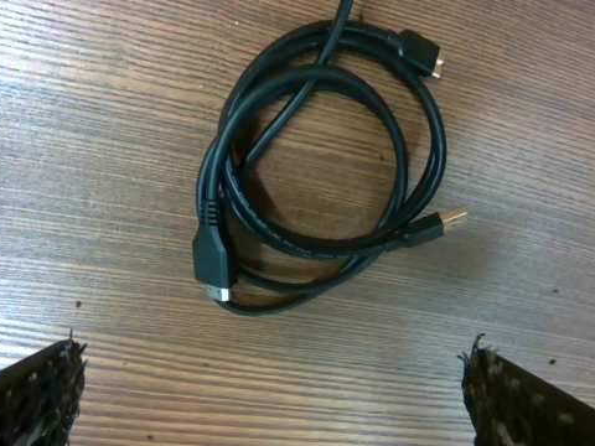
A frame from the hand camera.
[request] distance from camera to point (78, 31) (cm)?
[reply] roughly 17.3 centimetres
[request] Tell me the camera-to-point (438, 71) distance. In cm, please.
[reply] roughly 20.7 centimetres
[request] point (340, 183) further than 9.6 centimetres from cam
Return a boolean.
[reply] true
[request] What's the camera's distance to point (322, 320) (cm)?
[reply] roughly 23.9 centimetres
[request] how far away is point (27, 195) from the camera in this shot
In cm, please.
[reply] roughly 18.7 centimetres
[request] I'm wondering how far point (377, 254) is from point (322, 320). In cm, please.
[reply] roughly 5.2 centimetres
